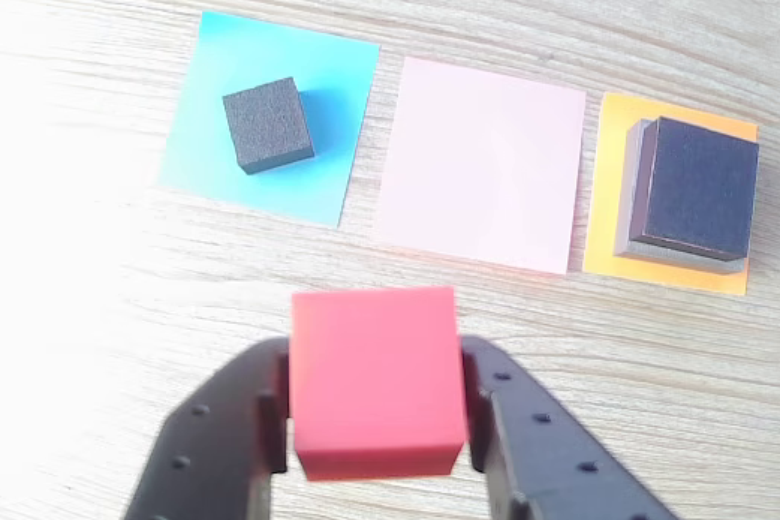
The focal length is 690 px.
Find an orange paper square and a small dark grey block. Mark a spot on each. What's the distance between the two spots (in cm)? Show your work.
Orange paper square: pixel (599, 186), depth ~ 35.8 cm
Small dark grey block: pixel (268, 123), depth ~ 34.6 cm
Gap in the image plane ~ 18.0 cm
Depth gap = 35.8 - 34.6 = 1.2 cm
Straight-line distance = sqrt(gap in the image plane**2 + depth gap**2) = sqrt(18.0**2 + 1.2**2) = 18.0 cm
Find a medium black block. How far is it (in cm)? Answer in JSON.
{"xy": [696, 186], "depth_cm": 30.6}
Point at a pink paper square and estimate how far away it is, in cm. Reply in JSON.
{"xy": [479, 164], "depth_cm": 36.2}
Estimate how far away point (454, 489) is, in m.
0.320
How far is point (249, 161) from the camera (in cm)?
34.3
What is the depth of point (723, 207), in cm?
30.3
